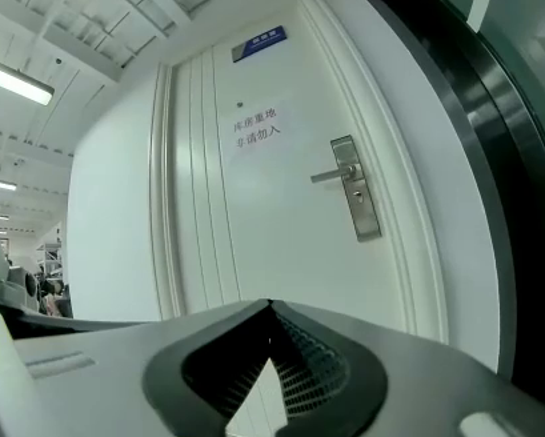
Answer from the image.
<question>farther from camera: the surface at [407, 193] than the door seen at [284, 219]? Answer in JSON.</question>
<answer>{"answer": false}</answer>
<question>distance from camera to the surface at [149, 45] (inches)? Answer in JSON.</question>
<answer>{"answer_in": 47.8}</answer>
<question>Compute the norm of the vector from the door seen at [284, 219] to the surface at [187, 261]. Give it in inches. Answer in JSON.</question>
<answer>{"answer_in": 19.2}</answer>
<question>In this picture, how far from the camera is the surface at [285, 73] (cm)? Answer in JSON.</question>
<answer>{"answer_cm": 72.0}</answer>
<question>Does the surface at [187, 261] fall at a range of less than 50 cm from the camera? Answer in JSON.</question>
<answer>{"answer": false}</answer>
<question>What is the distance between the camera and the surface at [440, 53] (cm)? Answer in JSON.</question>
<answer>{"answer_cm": 39.0}</answer>
